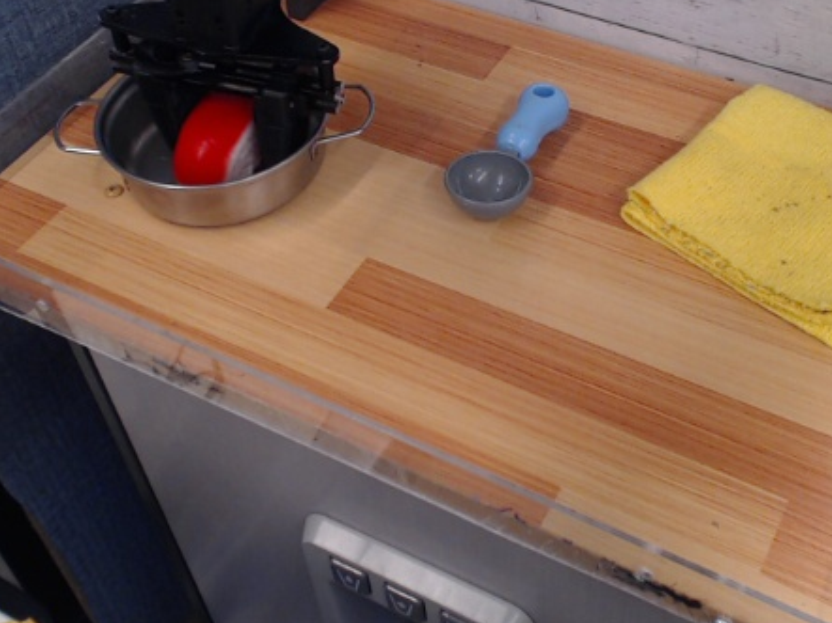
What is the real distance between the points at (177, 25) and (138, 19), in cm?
2.7
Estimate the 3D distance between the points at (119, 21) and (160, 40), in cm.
2.1
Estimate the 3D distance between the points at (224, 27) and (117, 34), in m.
0.06
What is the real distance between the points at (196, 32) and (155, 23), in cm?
2.6
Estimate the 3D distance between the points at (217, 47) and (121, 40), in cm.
5.2
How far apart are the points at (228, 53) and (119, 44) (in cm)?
5.8
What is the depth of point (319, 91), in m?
0.47
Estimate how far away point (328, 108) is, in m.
0.48
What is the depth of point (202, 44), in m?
0.46
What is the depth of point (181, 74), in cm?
48.4
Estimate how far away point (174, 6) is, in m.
0.45
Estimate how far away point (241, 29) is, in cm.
45.8
